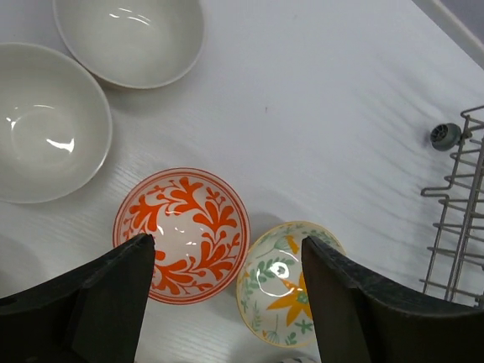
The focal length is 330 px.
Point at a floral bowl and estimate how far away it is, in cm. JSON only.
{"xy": [271, 297], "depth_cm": 34.9}
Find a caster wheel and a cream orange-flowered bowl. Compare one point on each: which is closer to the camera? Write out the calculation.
Caster wheel: pixel (445, 136), depth ≈ 39.5 cm
Cream orange-flowered bowl: pixel (195, 218), depth ≈ 31.9 cm
Comparison: 31.9 < 39.5
Closer to the camera: cream orange-flowered bowl
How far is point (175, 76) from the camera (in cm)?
28.7
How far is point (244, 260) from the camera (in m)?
0.289
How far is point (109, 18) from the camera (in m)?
0.307
